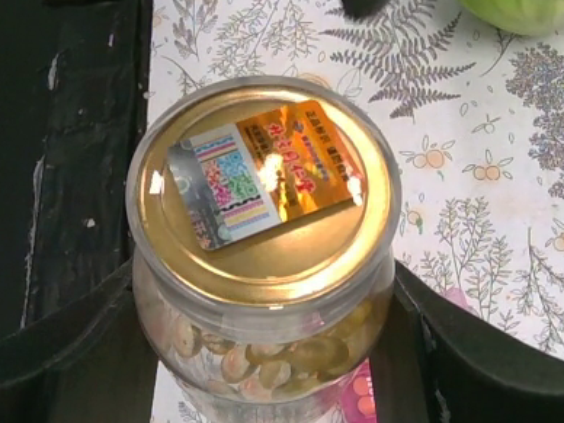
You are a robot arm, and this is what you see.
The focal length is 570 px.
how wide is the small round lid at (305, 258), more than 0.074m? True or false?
false

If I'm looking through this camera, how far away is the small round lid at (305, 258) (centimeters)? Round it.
Maybe 8cm.

